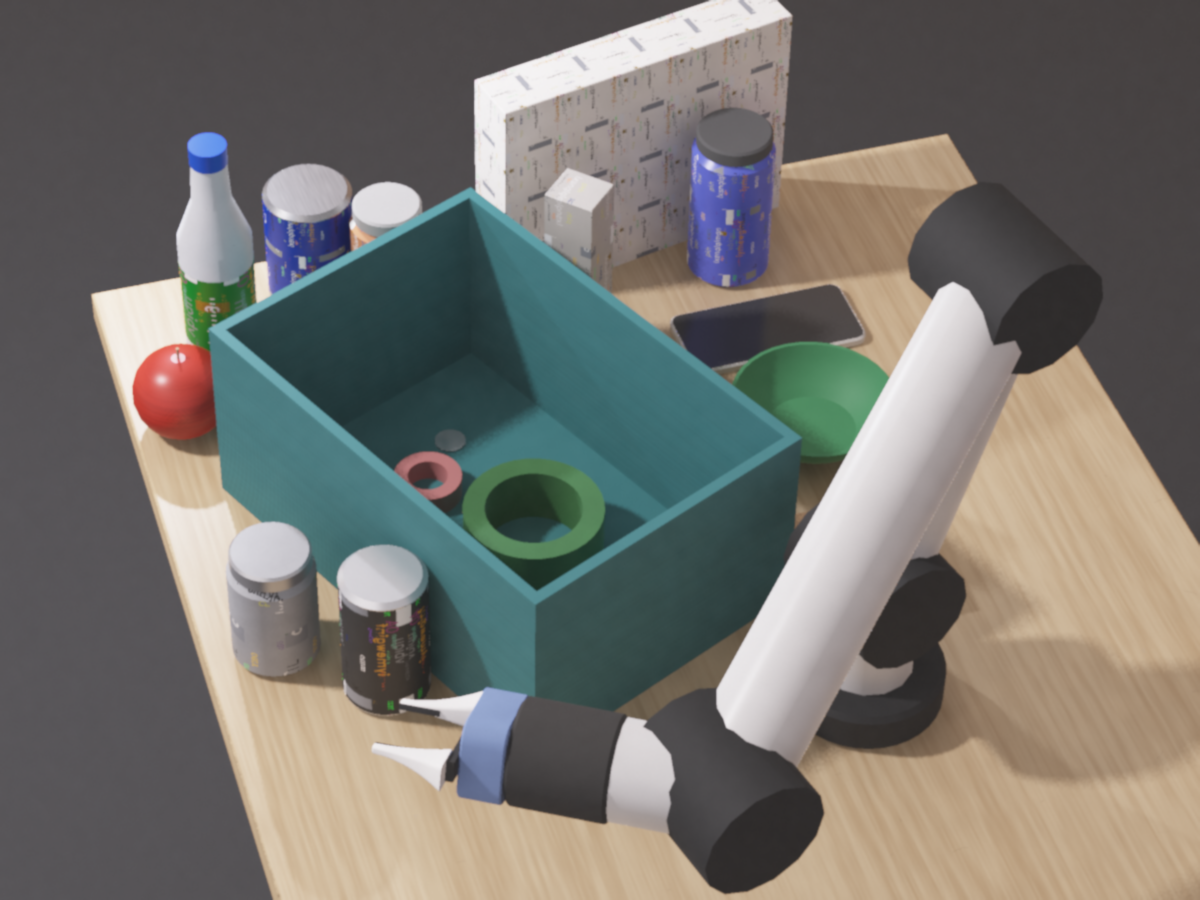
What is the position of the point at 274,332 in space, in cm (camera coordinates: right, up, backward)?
(-25.1, 9.1, -260.4)

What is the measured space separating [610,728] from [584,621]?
229mm

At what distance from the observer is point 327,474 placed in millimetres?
2521

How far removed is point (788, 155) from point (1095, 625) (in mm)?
1457

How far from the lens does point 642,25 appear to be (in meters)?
2.785

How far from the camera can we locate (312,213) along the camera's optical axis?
275.5 centimetres

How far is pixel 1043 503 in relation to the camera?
8.806ft

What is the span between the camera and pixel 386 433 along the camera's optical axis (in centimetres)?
272.4

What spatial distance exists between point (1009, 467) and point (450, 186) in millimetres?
1331

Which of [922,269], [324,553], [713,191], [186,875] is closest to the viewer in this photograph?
[922,269]

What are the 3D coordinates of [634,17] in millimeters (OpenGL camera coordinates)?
(42, 532, -4143)

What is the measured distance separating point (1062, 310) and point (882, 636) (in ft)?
0.933

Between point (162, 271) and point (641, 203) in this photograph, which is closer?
point (641, 203)

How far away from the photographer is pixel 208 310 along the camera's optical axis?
270.5 centimetres

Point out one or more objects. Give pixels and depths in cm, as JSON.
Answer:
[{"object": "bowl", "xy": [815, 394], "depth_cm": 276.3}, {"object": "phone", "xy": [767, 326], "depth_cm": 281.8}]

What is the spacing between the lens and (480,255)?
270.8cm

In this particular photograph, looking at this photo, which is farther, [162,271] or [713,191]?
[162,271]

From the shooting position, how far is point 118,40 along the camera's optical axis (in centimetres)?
409.1
